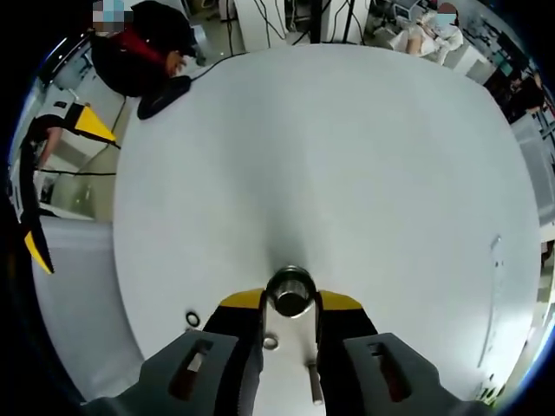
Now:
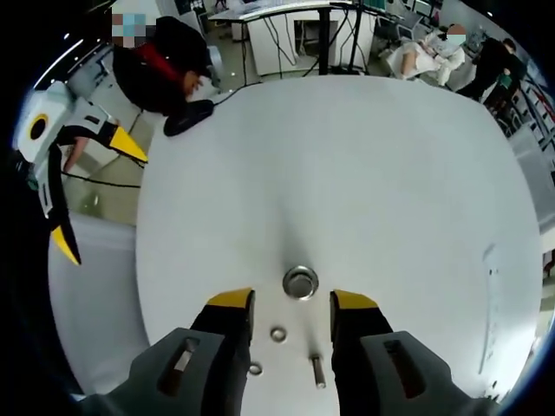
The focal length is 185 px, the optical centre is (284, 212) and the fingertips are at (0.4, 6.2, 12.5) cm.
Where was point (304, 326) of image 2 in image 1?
[299, 331]
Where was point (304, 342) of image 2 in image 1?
[299, 349]
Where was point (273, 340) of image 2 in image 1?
[264, 347]
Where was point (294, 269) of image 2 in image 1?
[283, 268]
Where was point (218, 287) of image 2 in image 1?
[206, 290]
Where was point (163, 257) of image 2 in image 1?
[140, 257]
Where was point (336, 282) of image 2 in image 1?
[332, 282]
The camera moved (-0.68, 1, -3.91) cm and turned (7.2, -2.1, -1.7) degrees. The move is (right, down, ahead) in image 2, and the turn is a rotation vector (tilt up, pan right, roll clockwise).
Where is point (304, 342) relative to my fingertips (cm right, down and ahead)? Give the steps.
In image 1: (299, 349)
Lens distortion: too large to triangulate
Depth by eye ≈ 17.1 cm
Right of the camera ≈ 2.4 cm
Down from the camera ≈ 14.9 cm
Offset = (right, down, depth) - fingertips = (2.4, 14.9, 17.1) - (0.4, 6.2, 12.5) = (2.0, 8.7, 4.6) cm
If I closed now, would that point be between the fingertips? no
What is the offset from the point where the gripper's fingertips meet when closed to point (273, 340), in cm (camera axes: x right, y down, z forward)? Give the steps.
In image 1: (264, 347)
Lens distortion: too large to triangulate
Depth by eye ≈ 17.5 cm
Right of the camera ≈ -1.3 cm
Down from the camera ≈ 14.7 cm
Offset = (right, down, depth) - fingertips = (-1.3, 14.7, 17.5) - (0.4, 6.2, 12.5) = (-1.7, 8.5, 5.0) cm
If I closed now, would that point be between the fingertips? no
